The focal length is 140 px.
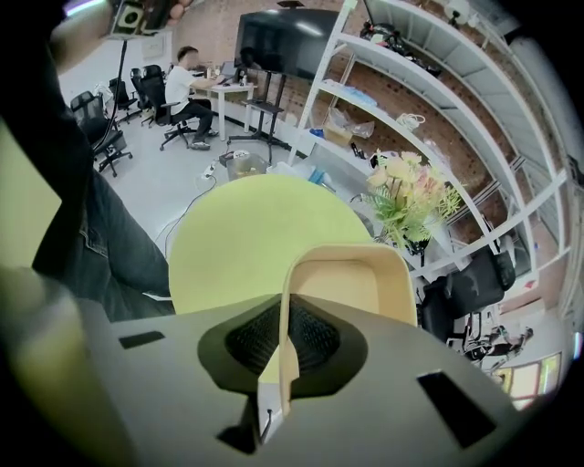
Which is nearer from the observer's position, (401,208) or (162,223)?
(401,208)

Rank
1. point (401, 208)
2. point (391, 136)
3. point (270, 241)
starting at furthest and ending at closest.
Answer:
point (391, 136) > point (270, 241) > point (401, 208)

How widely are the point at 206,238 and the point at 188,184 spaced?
135.2 centimetres

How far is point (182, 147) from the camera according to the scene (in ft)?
4.955

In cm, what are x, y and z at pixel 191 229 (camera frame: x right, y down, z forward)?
(-25.7, -0.1, 32.3)

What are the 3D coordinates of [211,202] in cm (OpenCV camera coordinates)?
(-22.9, -8.2, 37.7)

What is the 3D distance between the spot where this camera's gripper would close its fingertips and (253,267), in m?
0.227

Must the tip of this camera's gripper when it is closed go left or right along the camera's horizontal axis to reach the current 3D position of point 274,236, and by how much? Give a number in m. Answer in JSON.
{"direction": "left", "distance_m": 0.031}

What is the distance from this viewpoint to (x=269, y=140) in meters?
1.726

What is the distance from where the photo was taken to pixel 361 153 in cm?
108.1

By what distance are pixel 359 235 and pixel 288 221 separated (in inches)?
9.68

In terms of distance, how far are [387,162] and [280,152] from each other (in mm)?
2031

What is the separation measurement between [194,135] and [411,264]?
10.304ft

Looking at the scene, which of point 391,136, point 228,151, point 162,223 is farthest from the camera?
point 228,151

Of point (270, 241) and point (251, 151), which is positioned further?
point (251, 151)

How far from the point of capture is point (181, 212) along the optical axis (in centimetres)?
108.8

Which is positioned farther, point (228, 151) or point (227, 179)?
point (228, 151)

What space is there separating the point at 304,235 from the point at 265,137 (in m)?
2.239

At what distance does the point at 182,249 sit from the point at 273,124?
1925 millimetres

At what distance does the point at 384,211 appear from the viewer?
0.679ft

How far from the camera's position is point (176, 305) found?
22.9cm

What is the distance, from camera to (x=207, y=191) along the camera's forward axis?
1.259 m

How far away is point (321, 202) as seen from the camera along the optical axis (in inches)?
18.80

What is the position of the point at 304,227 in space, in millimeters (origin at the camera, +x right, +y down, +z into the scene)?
(47, -6, 408)

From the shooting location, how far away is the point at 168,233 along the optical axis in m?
0.969

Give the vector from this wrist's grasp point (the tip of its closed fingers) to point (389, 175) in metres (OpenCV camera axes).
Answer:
(0.164, -0.137, 0.073)

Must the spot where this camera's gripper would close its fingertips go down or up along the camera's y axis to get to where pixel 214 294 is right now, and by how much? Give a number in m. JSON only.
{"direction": "down", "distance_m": 0.088}
